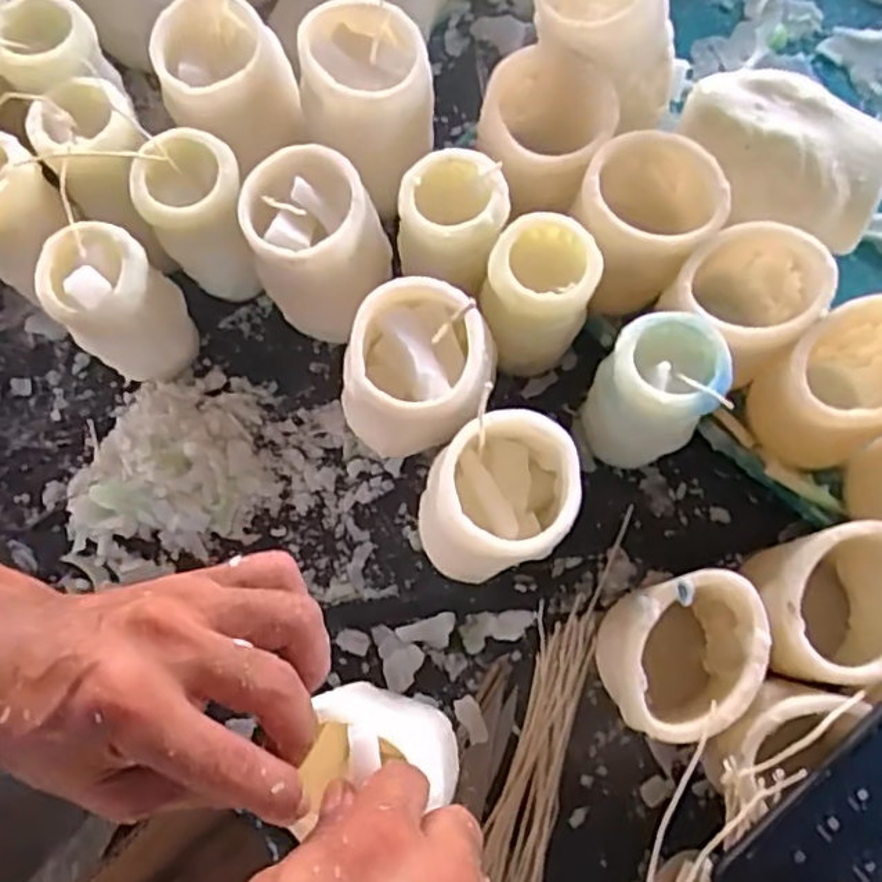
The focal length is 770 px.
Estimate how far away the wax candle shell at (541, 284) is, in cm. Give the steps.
Endpoints: (565, 215), (504, 373)
True size ≈ 8.8 cm
Apparent size = √((565 − 504)² + (373 − 215)²) = 169 px
Depth = focal length × true size ÷ apparent size = 770 × 8.8 ÷ 169 = 40.1 cm
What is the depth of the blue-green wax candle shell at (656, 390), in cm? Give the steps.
Endpoints: (653, 311), (652, 462)
True size ≈ 7.7 cm
Apparent size = √((653 − 652)² + (462 − 311)²) = 151 px
Depth = focal length × true size ÷ apparent size = 770 × 7.7 ÷ 151 = 39.3 cm
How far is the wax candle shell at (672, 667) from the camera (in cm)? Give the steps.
Endpoints: (595, 656), (769, 656)
True size ≈ 8.6 cm
Apparent size = 769 − 595 = 174 px
Depth = focal length × true size ÷ apparent size = 770 × 8.6 ÷ 174 = 38.1 cm
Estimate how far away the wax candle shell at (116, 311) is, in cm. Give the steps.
Endpoints: (51, 235), (183, 370)
True size ≈ 10.0 cm
Apparent size = √((183 − 51)² + (370 − 235)²) = 189 px
Depth = focal length × true size ÷ apparent size = 770 × 10.0 ÷ 189 = 40.7 cm
